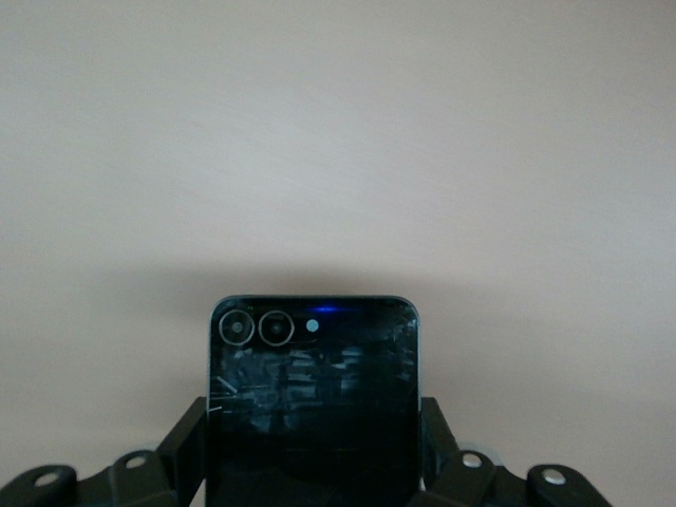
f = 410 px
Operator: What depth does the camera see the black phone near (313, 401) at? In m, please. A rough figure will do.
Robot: about 0.14 meters
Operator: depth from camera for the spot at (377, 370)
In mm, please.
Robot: about 137 millimeters
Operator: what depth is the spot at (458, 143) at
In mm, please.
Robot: about 232 millimeters
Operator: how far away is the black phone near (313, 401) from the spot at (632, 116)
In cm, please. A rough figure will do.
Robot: about 24 centimeters
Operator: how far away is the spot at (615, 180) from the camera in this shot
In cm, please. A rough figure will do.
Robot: about 24 centimeters
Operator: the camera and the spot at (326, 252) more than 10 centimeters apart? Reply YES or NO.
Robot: YES
